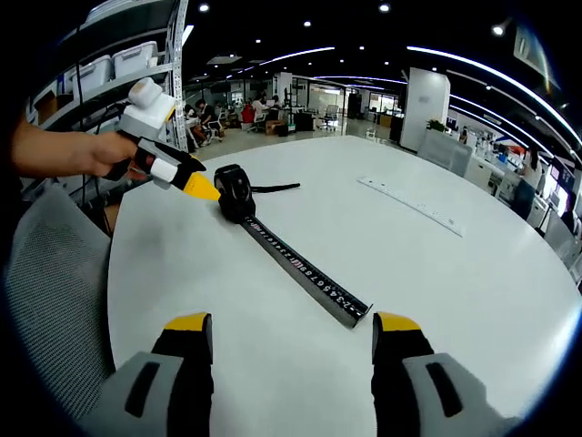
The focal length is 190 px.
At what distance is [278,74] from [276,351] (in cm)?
679.5

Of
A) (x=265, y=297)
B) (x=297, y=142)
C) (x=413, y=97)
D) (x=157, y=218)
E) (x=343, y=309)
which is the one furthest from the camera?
(x=413, y=97)

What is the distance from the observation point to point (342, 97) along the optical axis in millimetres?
5052

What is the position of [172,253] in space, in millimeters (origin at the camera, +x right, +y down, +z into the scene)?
(-186, 43, 249)

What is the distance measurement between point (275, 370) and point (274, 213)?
0.829ft

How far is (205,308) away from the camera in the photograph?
0.184m

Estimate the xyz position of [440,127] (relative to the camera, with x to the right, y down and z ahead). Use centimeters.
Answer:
(252.4, -169.3, 227.2)

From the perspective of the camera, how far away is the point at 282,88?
4922 mm

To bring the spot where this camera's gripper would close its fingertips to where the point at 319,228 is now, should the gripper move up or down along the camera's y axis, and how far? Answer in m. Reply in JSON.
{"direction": "up", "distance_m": 0.057}

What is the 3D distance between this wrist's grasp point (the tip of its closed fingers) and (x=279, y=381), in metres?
0.078

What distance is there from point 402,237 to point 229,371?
1.020 ft

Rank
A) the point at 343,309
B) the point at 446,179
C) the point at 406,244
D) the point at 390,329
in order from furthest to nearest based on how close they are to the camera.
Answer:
the point at 446,179 > the point at 406,244 > the point at 343,309 > the point at 390,329

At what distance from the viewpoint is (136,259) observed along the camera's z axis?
23.2 cm

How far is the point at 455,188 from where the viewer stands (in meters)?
0.497

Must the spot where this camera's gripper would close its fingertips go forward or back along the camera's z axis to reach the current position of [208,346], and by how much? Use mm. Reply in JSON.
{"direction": "back", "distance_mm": 59}

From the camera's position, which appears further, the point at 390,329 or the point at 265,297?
the point at 265,297

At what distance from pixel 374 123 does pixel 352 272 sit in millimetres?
6313

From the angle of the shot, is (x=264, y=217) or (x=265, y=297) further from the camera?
(x=264, y=217)

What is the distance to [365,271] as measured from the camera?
0.232m

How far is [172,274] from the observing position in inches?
8.55

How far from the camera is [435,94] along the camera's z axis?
3.057m

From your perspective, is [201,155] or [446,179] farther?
[201,155]

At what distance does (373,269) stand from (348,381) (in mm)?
147

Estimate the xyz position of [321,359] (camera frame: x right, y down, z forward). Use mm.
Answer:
(25, 124, 146)

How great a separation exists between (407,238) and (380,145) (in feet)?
2.622

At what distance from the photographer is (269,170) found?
503mm

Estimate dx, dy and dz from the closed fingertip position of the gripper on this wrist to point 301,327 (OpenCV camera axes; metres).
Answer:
(0.003, 0.041, 0.049)
